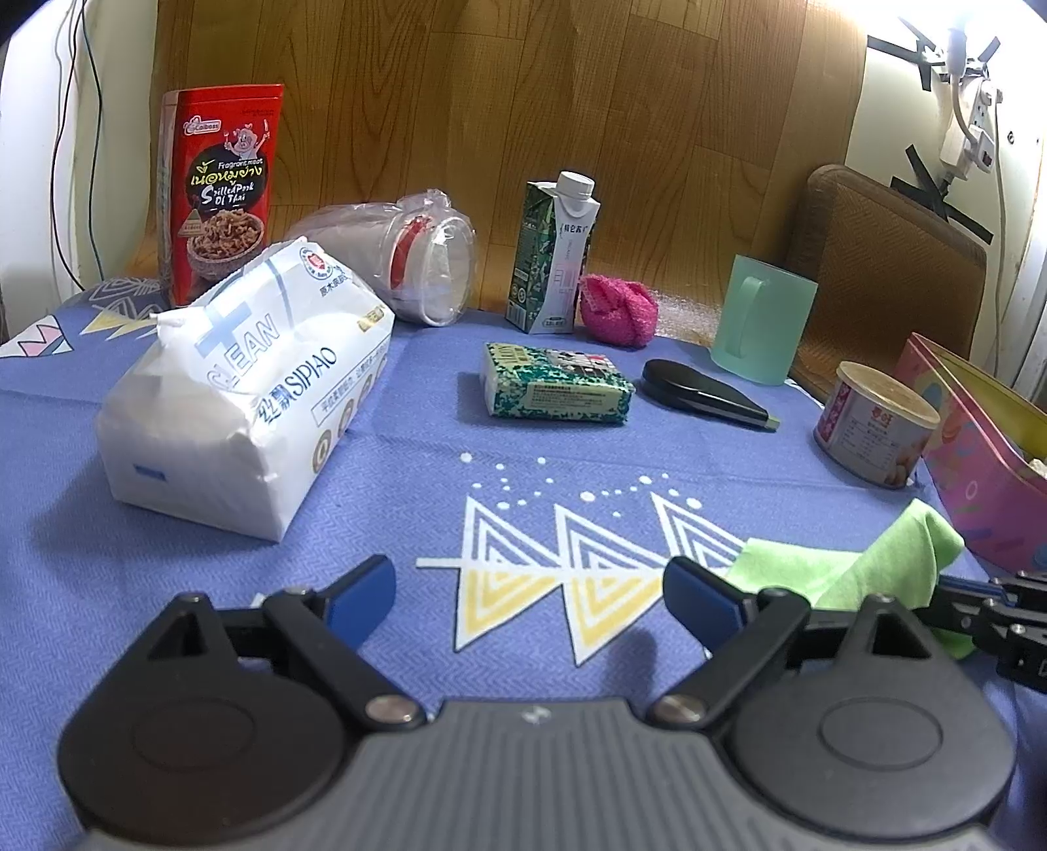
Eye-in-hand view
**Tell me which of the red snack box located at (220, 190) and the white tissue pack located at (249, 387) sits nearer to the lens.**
white tissue pack

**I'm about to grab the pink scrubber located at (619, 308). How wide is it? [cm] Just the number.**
6.7

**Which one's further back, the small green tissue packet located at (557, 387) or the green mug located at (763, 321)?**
green mug

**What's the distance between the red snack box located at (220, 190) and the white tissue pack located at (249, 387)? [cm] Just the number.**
26.0

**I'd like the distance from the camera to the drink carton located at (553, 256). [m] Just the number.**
0.357

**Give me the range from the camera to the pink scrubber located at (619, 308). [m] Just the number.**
0.376

